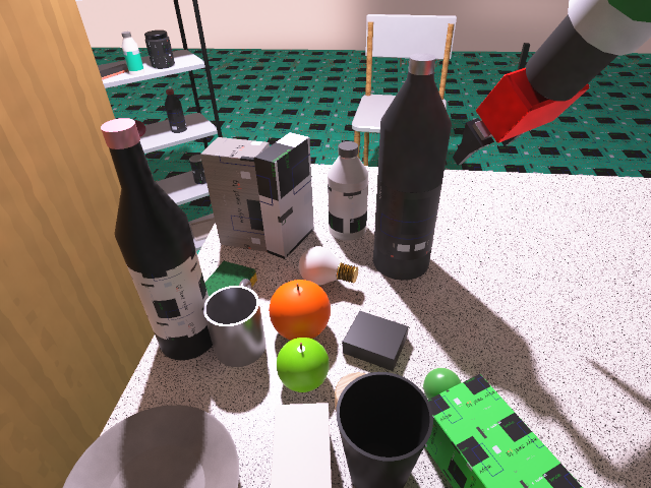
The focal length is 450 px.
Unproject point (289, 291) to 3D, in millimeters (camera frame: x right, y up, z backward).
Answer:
(-45, -59, -559)

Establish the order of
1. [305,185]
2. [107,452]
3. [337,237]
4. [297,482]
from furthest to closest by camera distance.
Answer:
[337,237] → [305,185] → [107,452] → [297,482]

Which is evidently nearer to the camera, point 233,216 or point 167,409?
point 167,409

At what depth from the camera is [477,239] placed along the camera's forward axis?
0.75 meters

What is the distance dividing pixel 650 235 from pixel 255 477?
0.72 m

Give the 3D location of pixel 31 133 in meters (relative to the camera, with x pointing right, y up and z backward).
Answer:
(-0.487, 0.182, -0.739)

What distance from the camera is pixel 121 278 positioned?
1029 millimetres

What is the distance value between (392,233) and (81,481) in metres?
0.46

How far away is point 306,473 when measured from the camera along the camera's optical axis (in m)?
0.40

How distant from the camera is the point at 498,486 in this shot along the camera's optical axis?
38.2cm

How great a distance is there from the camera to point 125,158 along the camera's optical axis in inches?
16.41

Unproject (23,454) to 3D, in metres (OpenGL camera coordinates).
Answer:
(-0.517, -0.362, -0.767)

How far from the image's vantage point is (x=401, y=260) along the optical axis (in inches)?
25.65

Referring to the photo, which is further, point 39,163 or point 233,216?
point 39,163

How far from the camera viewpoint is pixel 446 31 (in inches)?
83.63

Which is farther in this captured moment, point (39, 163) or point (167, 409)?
point (39, 163)

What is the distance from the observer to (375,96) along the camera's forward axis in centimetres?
238.0

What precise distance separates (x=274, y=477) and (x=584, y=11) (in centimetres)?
45.8

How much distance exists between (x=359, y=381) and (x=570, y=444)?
0.25m

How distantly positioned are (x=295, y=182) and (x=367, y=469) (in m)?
0.42

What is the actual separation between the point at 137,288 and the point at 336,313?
26.2 centimetres

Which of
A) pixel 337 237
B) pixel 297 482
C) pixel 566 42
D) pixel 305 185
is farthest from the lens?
pixel 337 237

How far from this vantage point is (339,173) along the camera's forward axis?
2.251 ft
